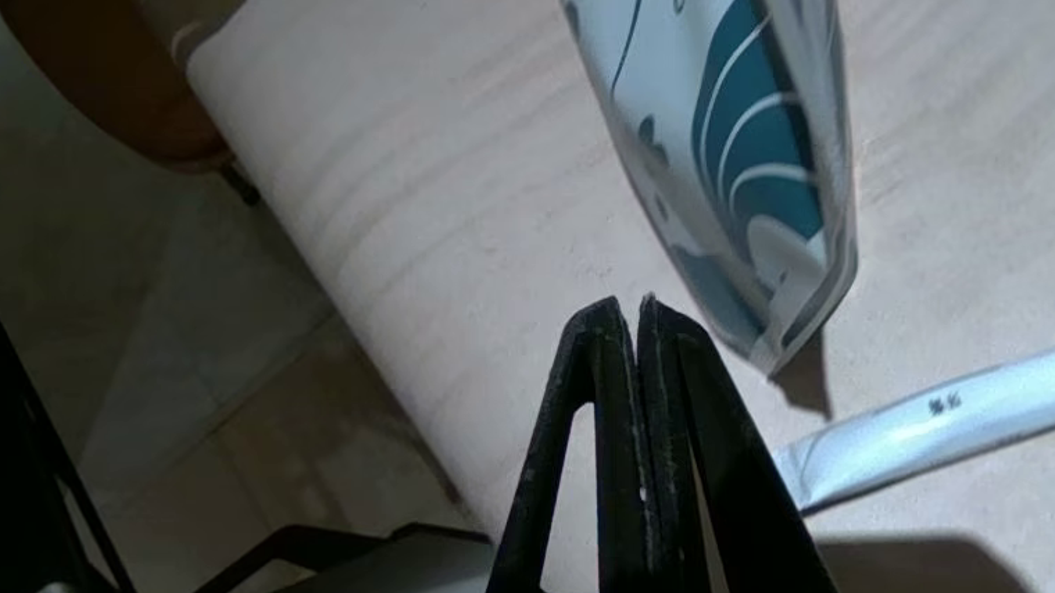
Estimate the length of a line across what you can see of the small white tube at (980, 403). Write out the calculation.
True span ≈ 1.3 cm
Edges: (970, 375), (995, 447)
Span in the image = √((995 − 970)² + (447 − 375)²) = 76 px
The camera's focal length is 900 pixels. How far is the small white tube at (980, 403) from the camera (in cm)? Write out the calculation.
Distance = focal length × true span / span in the image = 900 × 1.3 / 76 = 15.4 cm
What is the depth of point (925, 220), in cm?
17.8
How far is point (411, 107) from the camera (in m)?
0.223
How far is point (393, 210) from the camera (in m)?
0.217
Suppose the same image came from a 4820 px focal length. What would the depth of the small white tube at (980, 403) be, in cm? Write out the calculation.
Distance = focal length × true span / span in the image = 4820 × 1.3 / 76 = 82.4 cm
